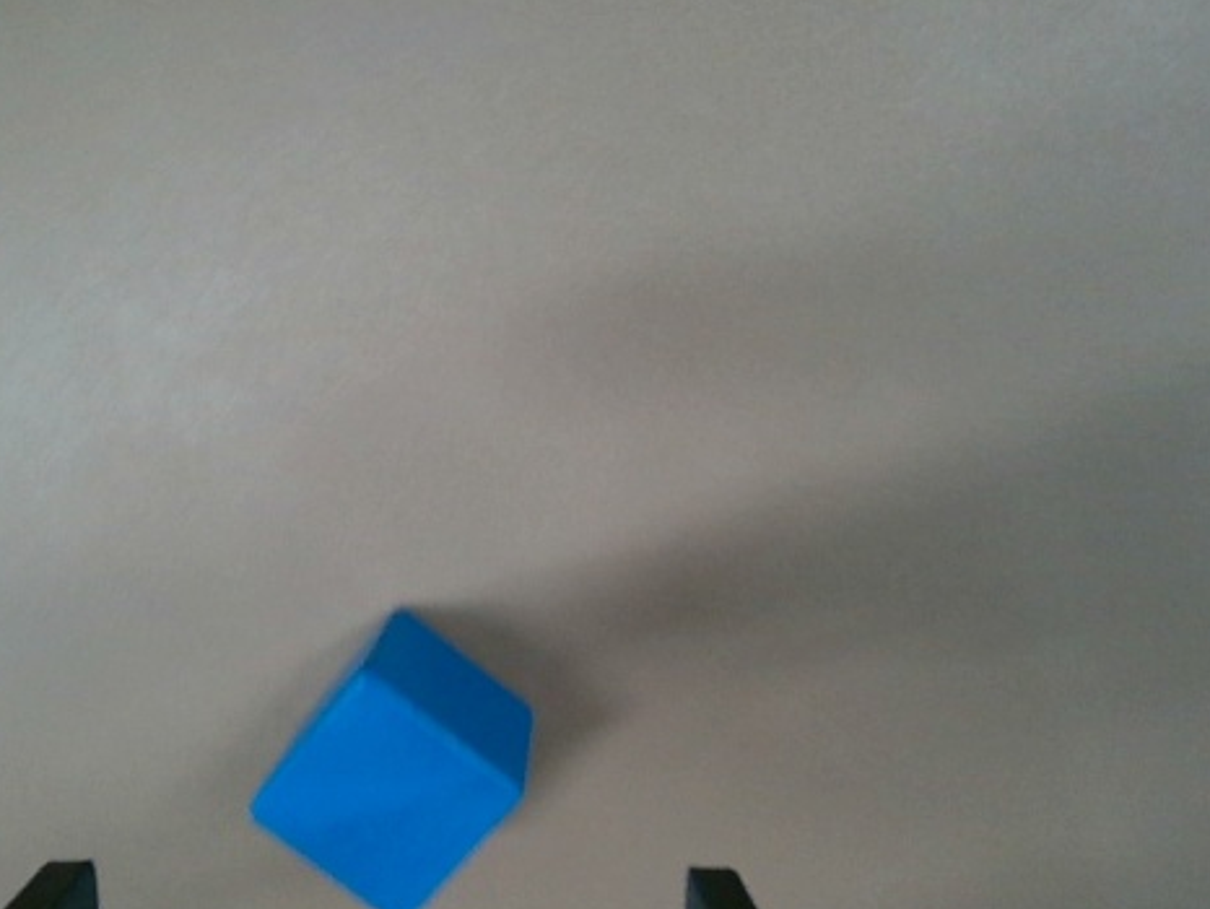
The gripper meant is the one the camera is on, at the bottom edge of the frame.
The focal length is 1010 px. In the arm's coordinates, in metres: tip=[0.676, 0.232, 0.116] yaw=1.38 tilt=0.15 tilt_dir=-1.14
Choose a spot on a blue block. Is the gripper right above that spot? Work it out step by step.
Blue block: at (406, 764)
Spot straight below the gripper: (459, 715)
Offset right in the picture ≈ -0.012 m
Offset up in the picture ≈ -0.008 m
Picture right, in the arm's axes = (cos(yaw), sin(yaw)) = (cos(1.38), sin(1.38)) = (0.190, 0.982)
Picture up, in the arm's axes = (-sin(yaw), cos(yaw)) = (-0.982, 0.190)
Move = offset right × picture right + offset up × picture up = -0.012 × (0.190, 0.982) + (-0.008) × (-0.982, 0.190) = (0.006, -0.013) m
New position = tip + move = (0.676, 0.232) + (0.006, -0.013) = (0.682, 0.219) m
Distance to move = √(0.006² + (-0.013)²) = 0.014 m
Lined up (within 0.02 m)? 0.014 < 0.02, so yes
